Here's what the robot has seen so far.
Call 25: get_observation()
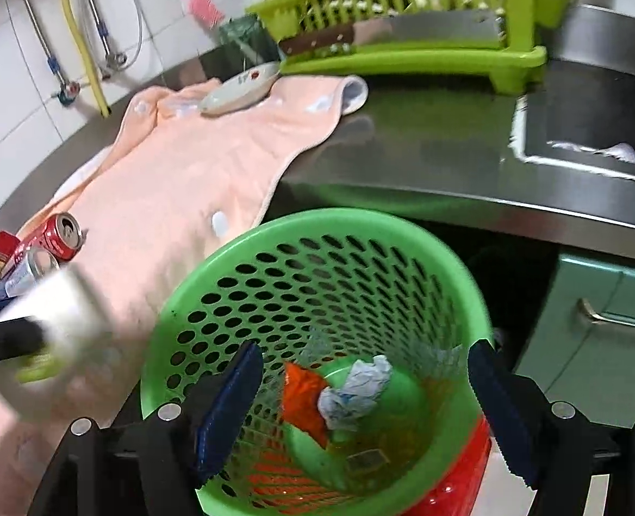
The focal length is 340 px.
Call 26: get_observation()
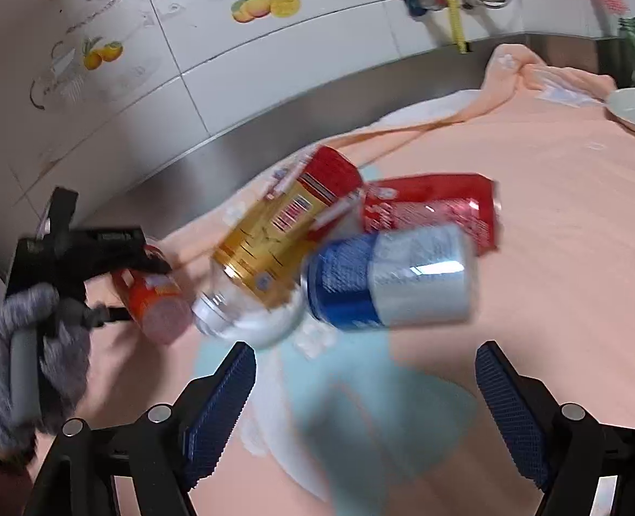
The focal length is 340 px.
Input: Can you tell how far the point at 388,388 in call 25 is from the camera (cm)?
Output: 40.1 centimetres
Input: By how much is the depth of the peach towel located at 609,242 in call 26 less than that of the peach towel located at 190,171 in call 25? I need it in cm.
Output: 19.5 centimetres
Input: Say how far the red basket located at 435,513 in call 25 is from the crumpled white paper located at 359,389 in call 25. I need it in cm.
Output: 18.7 centimetres
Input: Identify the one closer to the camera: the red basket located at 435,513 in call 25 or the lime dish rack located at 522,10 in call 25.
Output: the lime dish rack
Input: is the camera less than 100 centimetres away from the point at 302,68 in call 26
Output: yes
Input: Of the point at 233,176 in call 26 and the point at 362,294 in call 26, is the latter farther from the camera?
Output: no
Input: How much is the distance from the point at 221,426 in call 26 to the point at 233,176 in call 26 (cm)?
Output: 43.4 centimetres
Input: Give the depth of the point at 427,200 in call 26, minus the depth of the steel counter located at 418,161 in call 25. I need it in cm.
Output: -4.6 centimetres
